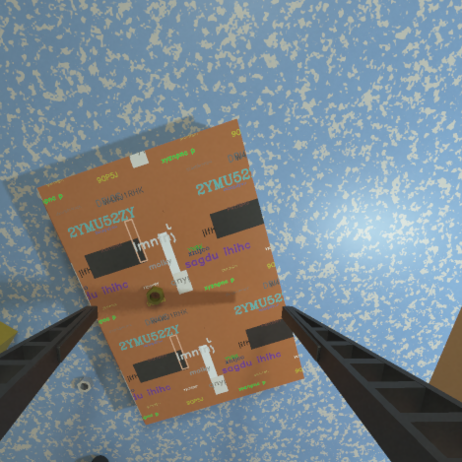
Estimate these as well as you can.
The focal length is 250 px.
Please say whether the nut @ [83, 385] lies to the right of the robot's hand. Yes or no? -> No.
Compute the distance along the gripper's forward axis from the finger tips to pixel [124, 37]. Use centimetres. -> About 4.3 centimetres.
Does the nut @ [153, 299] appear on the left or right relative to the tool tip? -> Left.
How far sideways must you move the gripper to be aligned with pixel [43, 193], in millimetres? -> Left: 83 millimetres.
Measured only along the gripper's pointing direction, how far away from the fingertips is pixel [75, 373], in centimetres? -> About 4.6 centimetres.
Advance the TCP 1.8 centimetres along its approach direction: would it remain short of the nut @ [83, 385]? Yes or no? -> Yes.
